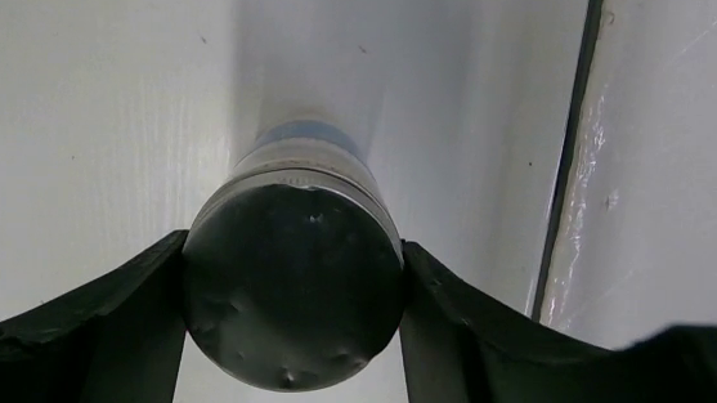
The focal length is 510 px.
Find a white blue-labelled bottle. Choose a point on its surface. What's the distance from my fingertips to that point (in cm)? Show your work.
Where the fingertips would meet: at (294, 248), depth ≈ 14.9 cm
White blue-labelled bottle: at (292, 290), depth ≈ 11.9 cm
Forward = object depth - fingertip depth = 11.9 - 14.9 = -3.0 cm
Right of the fingertips ≈ 0.1 cm
Down from the fingertips ≈ 0.7 cm
Total distance = √(forward² + right² + down²) = √((-3.0)² + 0.1² + 0.7²) = 3.1 cm
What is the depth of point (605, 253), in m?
0.28
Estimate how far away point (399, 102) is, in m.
0.26
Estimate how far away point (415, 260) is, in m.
0.12
